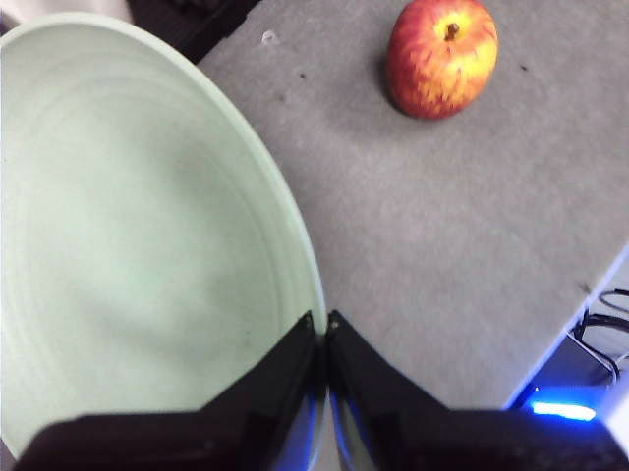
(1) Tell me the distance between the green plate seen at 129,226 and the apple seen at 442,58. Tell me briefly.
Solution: roughly 8.6 inches
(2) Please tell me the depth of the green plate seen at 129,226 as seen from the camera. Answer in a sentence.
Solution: The depth is 6.9 inches.
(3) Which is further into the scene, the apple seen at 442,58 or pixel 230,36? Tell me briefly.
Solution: Probably pixel 230,36.
